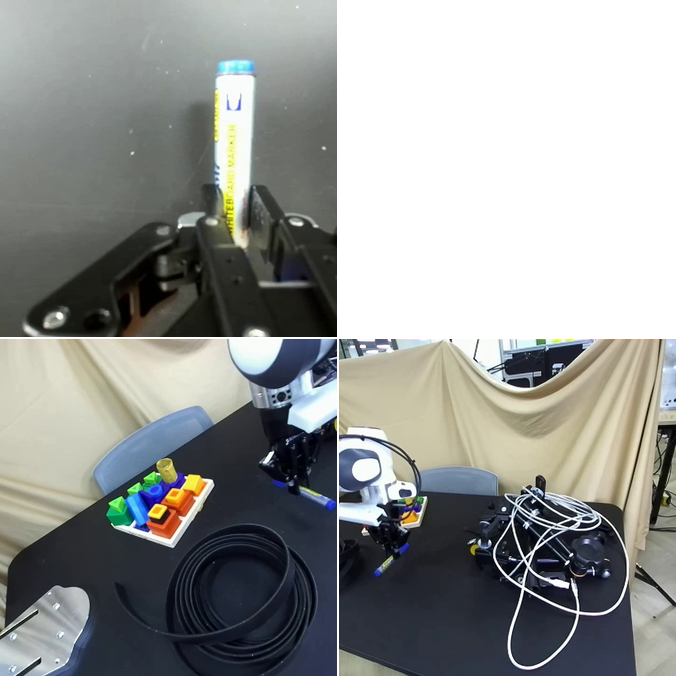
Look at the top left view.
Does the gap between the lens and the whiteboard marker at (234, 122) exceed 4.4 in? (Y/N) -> Y
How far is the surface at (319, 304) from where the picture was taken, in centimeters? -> Relative to the camera, the surface at (319, 304) sits at a depth of 8.7 cm.
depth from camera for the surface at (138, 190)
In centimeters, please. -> In camera coordinates, the surface at (138, 190) has a depth of 21.5 cm.
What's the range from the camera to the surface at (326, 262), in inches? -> The camera sees the surface at (326, 262) at a depth of 3.8 in.
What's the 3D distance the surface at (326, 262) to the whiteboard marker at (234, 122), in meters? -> The direct distance between the surface at (326, 262) and the whiteboard marker at (234, 122) works out to 0.080 m.
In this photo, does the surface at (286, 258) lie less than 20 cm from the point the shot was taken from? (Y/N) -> Y
